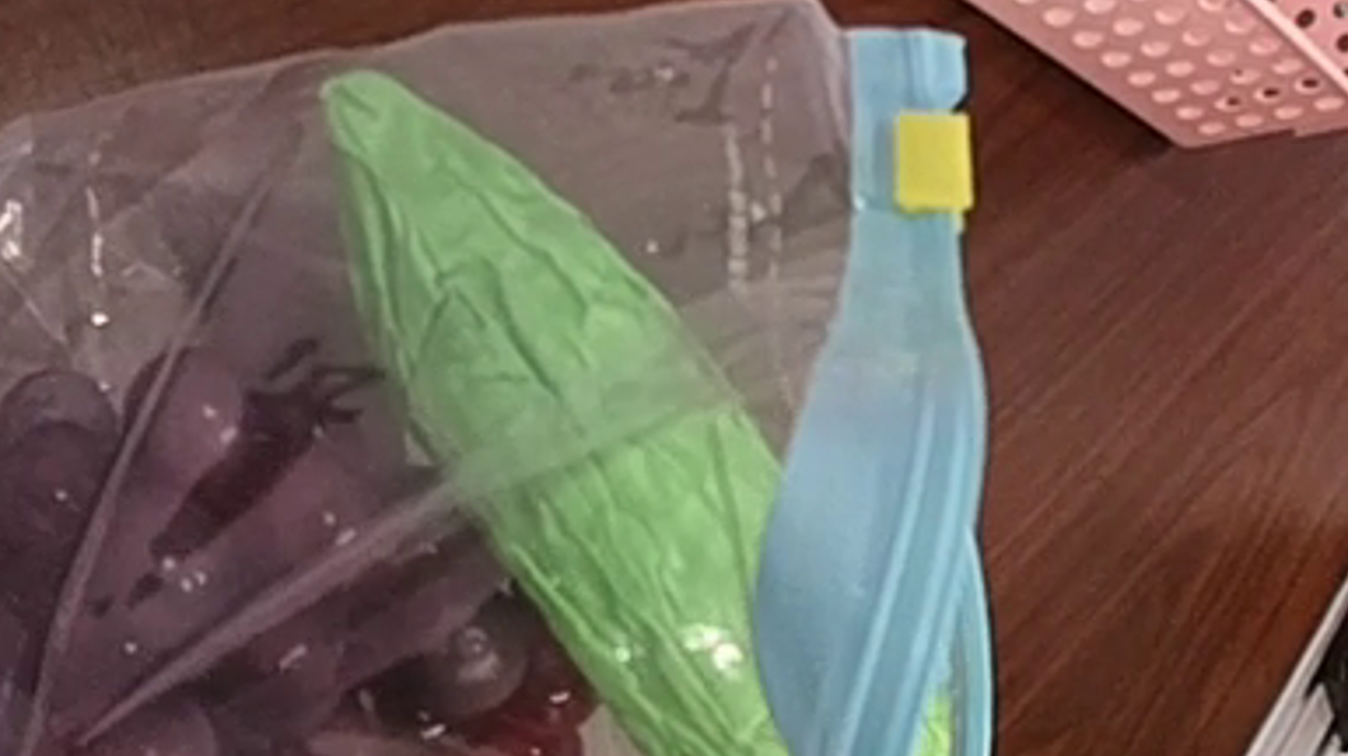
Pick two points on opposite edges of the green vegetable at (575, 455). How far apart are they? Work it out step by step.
Actual size ≈ 3.8 cm
Endpoints: (489, 516), (709, 361)
Size in pixels = sqrt((709 - 489)^2 + (516 - 361)^2) = 269 px
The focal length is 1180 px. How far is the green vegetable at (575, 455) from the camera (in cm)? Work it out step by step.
Depth = focal length * actual size / size in pixels = 1180 * 3.8 / 269 = 16.7 cm
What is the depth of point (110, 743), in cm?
16.7
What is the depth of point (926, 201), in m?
0.135
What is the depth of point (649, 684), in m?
0.153
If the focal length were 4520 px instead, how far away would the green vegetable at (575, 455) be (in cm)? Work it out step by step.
Depth = focal length * actual size / size in pixels = 4520 * 3.8 / 269 = 63.9 cm
